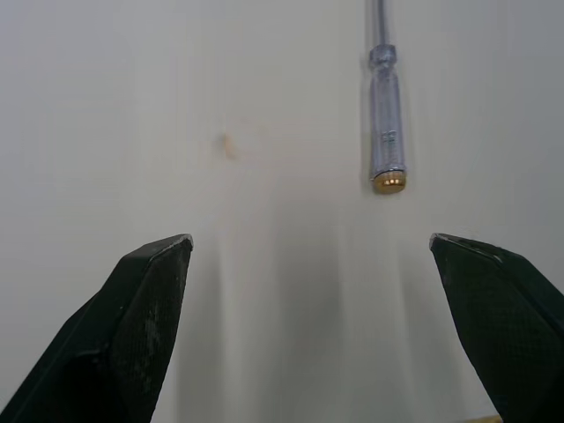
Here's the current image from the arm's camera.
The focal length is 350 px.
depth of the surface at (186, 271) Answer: approx. 3.9 inches
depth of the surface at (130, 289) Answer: approx. 2.5 inches
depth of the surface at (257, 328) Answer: approx. 5.4 inches
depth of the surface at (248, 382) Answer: approx. 5.2 inches
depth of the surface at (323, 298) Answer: approx. 5.5 inches
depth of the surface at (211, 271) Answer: approx. 5.5 inches
